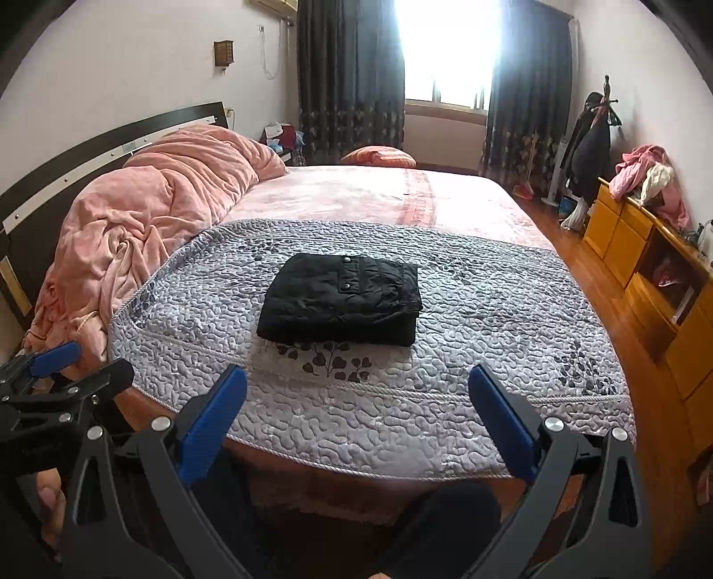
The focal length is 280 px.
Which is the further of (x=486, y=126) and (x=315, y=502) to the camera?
(x=486, y=126)

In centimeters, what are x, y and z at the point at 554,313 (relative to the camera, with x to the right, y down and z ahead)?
(54.4, 6.1, 61.1)

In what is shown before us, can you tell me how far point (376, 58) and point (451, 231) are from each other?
2942 mm

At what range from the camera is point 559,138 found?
252.7cm

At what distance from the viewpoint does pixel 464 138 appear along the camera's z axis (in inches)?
116.77

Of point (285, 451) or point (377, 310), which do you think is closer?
point (285, 451)

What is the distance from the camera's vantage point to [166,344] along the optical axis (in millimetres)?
544

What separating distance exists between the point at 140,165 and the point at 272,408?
42.83 inches

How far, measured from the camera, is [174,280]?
2.349 ft

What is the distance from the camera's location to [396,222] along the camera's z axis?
3.359 feet

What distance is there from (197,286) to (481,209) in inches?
48.18

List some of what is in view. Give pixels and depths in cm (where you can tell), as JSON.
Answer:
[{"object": "dark headboard", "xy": [89, 147]}, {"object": "grey quilted cover", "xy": [490, 311], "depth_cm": 62.2}]

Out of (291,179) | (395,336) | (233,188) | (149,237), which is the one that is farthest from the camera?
(291,179)

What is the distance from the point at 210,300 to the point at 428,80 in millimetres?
3568

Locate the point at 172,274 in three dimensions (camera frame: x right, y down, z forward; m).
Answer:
(-0.588, -0.055, 0.727)

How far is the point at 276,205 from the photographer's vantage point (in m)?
1.184

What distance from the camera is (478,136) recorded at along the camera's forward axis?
9.551ft

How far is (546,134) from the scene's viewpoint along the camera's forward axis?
2574 mm
